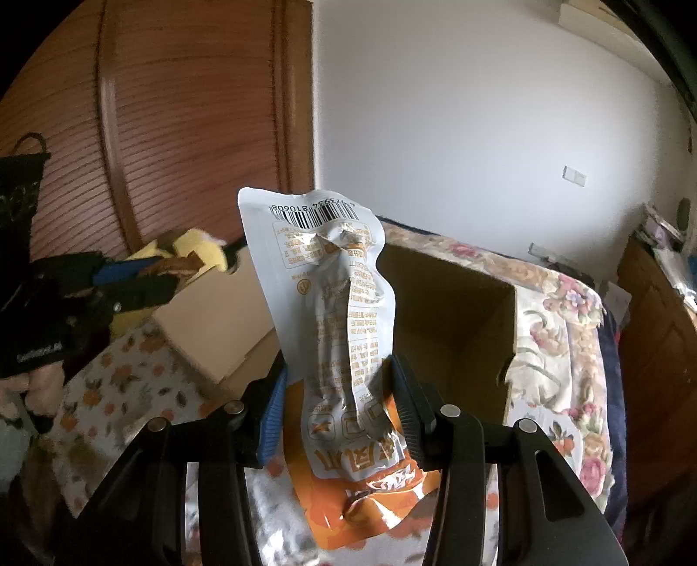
Q1. Need depth of the white-and-orange snack pouch seen at x=336, y=296 from the camera.
A1. roughly 9.9cm

Q2. Need depth of the spot at x=299, y=107 from the camera.
A2. roughly 164.4cm

Q3. Need depth of the spot at x=405, y=398 from the camera.
A3. roughly 8.7cm

Q4. Need depth of the spot at x=280, y=117 from the camera.
A4. roughly 93.0cm

Q5. Need depth of the spot at x=340, y=112 from the camera.
A5. roughly 174.2cm

Q6. Need depth of the spot at x=228, y=428 from the camera.
A6. roughly 6.6cm

